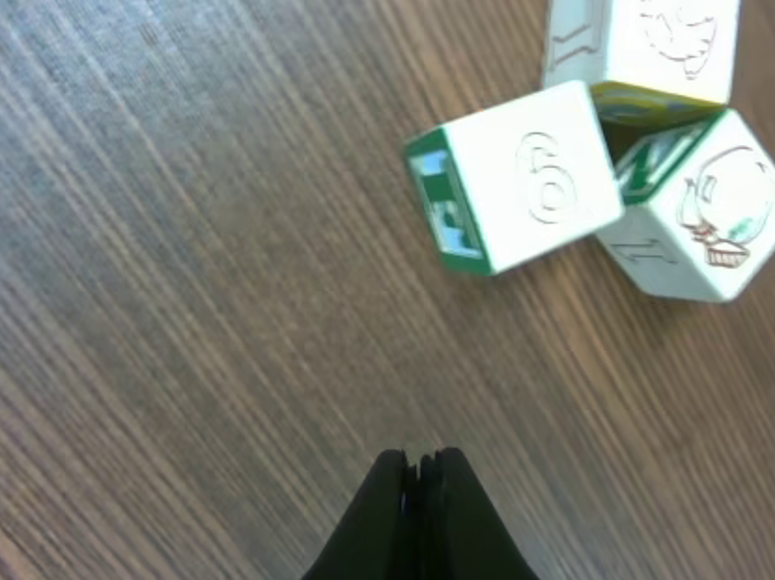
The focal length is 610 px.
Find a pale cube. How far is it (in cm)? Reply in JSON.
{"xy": [512, 176], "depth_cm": 11.2}
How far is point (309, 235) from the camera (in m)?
0.131
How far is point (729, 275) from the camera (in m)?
0.127
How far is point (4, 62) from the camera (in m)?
0.114
